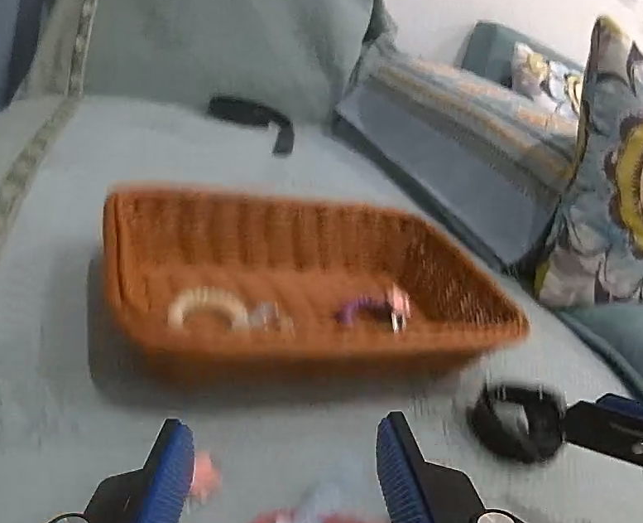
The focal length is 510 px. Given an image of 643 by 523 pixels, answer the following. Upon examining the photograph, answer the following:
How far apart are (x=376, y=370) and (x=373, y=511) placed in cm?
10.1

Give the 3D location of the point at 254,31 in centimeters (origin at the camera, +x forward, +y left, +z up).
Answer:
(110.7, 14.9, 54.2)

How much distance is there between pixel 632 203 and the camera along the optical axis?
0.535 m

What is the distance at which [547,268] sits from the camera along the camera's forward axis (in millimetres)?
612

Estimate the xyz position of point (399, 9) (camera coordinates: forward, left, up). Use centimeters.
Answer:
(136.4, -23.6, 74.4)

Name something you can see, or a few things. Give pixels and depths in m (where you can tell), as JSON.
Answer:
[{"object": "cream bead bracelet", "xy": [207, 301]}, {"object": "black band", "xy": [513, 418]}, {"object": "black strap", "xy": [252, 116], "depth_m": 1.047}, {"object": "orange wicker basket", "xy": [141, 286]}, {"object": "small pink clip", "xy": [204, 475]}]

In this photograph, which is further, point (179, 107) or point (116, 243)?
point (179, 107)

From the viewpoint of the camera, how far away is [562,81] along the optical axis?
4.372 feet

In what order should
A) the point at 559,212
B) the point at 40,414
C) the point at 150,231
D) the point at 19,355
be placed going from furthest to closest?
the point at 559,212
the point at 150,231
the point at 19,355
the point at 40,414

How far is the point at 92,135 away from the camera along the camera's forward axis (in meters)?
0.707

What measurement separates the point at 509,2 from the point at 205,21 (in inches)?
39.49

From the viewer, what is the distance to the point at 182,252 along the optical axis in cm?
39.6

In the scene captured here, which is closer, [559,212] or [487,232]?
[559,212]

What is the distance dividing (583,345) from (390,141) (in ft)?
1.969

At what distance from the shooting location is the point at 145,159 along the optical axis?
64.4cm

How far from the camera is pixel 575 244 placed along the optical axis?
576 millimetres

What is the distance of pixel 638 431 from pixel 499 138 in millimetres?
668

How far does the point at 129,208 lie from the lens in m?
0.359
